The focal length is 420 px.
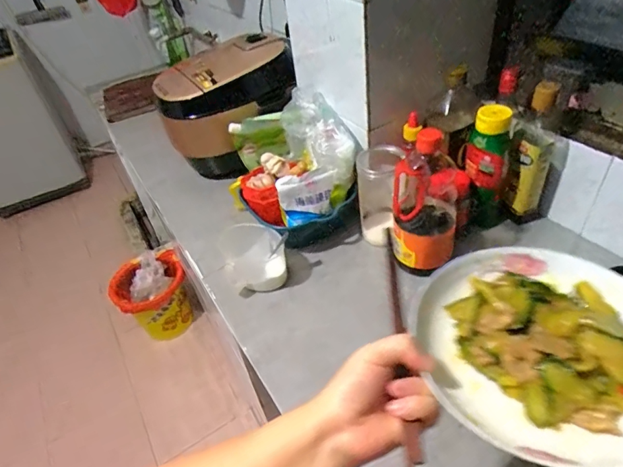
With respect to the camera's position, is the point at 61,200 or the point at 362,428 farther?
the point at 61,200

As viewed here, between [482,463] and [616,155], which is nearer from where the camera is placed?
[482,463]

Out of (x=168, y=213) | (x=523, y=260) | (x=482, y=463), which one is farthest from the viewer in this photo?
(x=168, y=213)

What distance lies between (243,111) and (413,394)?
2.254 ft

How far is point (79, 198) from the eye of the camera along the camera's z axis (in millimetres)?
2080

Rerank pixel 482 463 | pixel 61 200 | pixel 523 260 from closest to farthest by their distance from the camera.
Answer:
pixel 523 260, pixel 482 463, pixel 61 200

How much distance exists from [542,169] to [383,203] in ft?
0.899

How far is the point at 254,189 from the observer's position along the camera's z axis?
782mm

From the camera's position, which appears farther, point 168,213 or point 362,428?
point 168,213

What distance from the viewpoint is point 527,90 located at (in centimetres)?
69.6

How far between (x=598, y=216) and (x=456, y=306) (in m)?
0.466

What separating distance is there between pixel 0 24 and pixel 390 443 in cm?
236.2

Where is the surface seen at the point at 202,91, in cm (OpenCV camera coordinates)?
(-22.2, -29.1, 86.2)

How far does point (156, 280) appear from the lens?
1513 millimetres

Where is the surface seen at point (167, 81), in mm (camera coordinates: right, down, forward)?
(-288, -306, 848)

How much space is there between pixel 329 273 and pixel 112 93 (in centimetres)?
102.8

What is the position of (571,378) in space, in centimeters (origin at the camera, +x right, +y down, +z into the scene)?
(19.1, 10.6, 30.9)

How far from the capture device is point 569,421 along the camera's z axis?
0.997ft

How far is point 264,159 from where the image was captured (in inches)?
32.30

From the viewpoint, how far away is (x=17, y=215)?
6.845ft

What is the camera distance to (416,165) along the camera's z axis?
62.1 cm

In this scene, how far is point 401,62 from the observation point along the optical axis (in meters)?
0.658

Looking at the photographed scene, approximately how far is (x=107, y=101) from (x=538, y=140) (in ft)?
4.162
